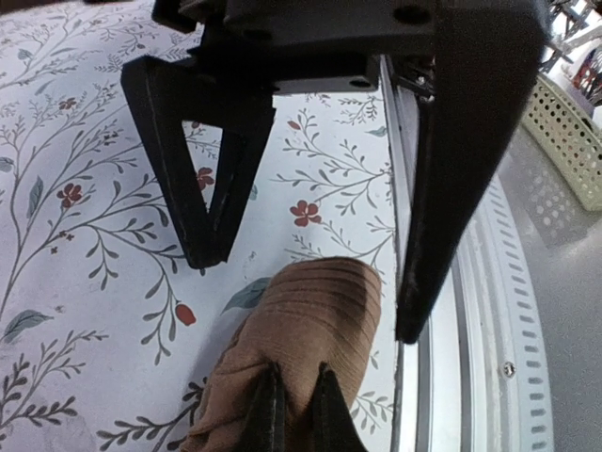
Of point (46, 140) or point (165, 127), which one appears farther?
point (46, 140)

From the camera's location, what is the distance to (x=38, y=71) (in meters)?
0.188

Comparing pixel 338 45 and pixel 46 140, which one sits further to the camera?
pixel 46 140

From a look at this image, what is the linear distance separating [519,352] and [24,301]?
275mm

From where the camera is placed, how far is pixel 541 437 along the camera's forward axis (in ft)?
0.419

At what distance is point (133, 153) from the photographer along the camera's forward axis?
0.552 ft

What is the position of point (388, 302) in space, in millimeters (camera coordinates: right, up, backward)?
(48, -43, -160)

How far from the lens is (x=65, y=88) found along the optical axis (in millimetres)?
184

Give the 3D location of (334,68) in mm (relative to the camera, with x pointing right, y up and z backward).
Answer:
(12, 52, -101)

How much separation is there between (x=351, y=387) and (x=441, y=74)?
0.094 meters

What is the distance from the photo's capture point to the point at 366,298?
0.358 ft

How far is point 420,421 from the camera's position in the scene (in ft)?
0.413

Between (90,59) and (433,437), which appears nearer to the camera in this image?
(433,437)

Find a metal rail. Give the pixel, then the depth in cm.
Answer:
(470, 367), 14.9 cm

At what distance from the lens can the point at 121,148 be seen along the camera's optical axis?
0.550 feet

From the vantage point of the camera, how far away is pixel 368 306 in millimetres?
108

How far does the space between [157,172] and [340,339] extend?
3.17 inches

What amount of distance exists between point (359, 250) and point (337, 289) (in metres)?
0.069
